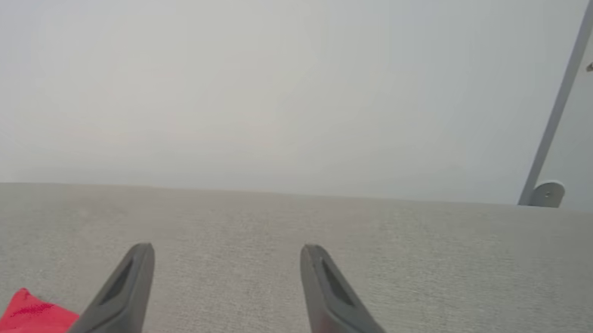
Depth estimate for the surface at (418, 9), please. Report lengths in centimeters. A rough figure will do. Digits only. 51
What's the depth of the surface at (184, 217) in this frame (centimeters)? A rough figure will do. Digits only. 43
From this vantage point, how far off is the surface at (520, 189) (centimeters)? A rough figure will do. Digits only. 62
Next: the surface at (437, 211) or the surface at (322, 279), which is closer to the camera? surface at (322, 279)
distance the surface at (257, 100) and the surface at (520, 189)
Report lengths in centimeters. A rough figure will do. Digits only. 42
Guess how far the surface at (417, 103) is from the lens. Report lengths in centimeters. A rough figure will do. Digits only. 57
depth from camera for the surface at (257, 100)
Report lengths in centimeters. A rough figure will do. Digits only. 59
